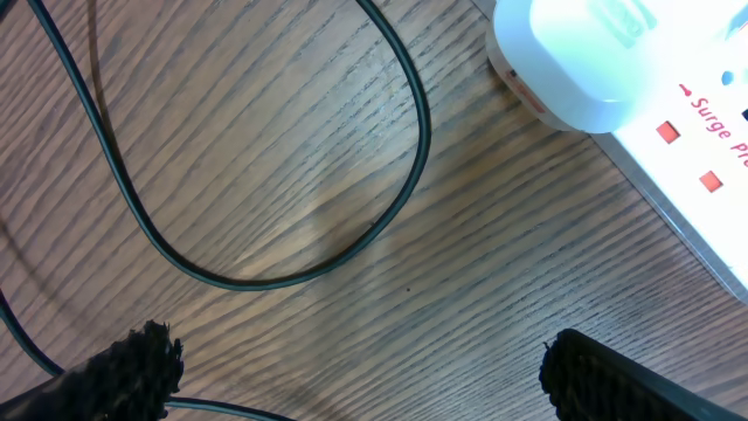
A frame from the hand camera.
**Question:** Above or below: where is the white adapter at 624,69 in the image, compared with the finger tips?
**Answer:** above

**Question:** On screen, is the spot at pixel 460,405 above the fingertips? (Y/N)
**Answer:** N

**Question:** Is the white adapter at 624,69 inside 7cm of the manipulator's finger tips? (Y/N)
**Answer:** N

